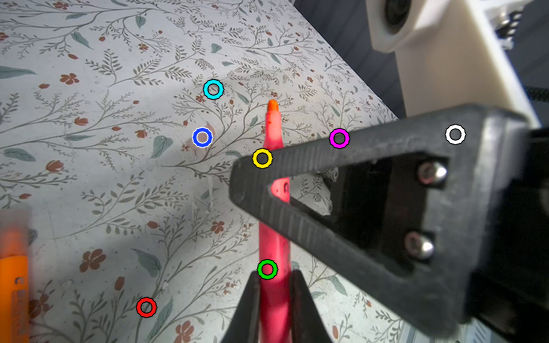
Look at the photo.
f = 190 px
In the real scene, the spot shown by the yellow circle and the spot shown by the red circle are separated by 17.8 centimetres, point to point.
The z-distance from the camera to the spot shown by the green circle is 7.7 centimetres.
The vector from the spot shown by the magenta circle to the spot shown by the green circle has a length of 5.5 centimetres.
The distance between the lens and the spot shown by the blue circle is 24.5 centimetres.
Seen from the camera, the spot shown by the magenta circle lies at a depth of 6.2 centimetres.
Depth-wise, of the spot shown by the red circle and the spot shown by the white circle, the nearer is the spot shown by the white circle.
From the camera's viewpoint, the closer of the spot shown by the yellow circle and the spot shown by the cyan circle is the spot shown by the yellow circle.
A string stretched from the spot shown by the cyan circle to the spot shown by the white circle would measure 31.2 centimetres.
